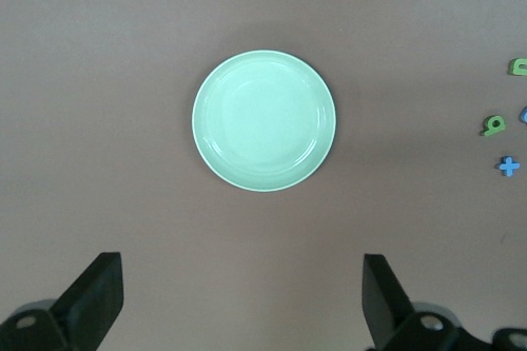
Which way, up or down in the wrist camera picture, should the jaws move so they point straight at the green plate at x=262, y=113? up
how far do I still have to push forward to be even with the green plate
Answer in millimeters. roughly 429 mm
